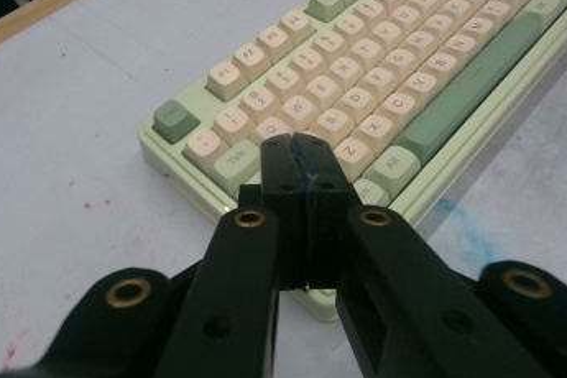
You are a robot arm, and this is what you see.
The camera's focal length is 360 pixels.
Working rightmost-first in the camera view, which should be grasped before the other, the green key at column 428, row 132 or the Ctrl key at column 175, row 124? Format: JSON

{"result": "the green key"}

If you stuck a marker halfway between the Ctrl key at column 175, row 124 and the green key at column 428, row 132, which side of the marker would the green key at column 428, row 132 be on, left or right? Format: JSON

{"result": "right"}

